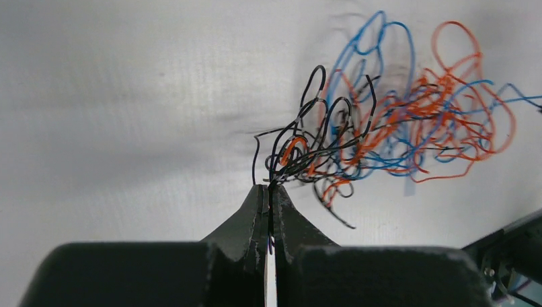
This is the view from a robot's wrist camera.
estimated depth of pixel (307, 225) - 8.9 cm
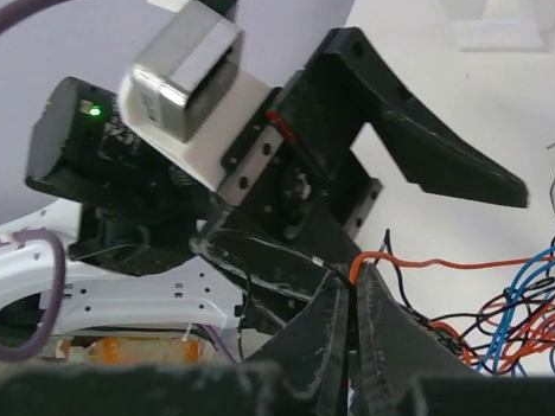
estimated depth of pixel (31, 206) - 80.2 cm
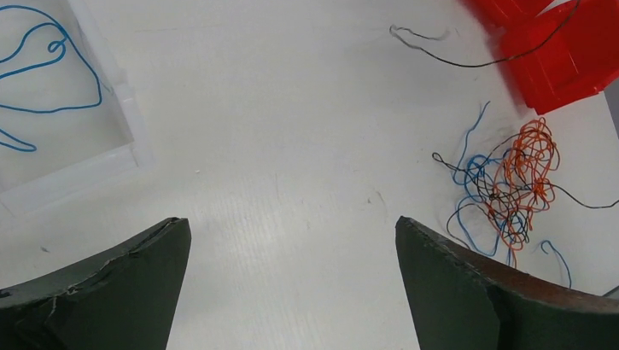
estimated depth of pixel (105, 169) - 27.2 cm
